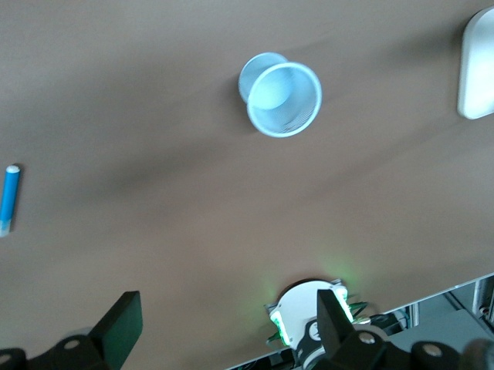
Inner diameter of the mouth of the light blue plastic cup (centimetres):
8.1 centimetres
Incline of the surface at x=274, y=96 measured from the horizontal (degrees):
4°
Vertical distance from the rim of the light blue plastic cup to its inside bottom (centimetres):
9.0 centimetres
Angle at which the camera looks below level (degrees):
58°
